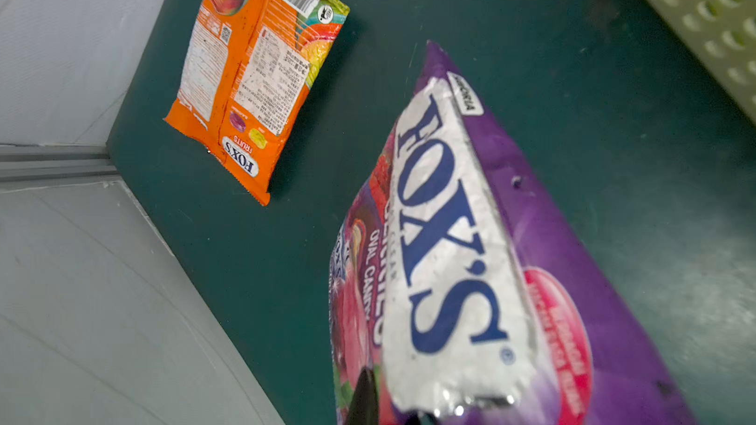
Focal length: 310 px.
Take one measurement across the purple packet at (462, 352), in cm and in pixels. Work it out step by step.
Real size ≈ 5.3 cm
Opposite edges: (380, 408), (594, 263)
Size in the image = √((594 − 380)² + (408 − 263)²) = 258 px
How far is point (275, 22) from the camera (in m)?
0.222
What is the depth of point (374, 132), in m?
0.231
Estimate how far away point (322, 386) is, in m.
0.298
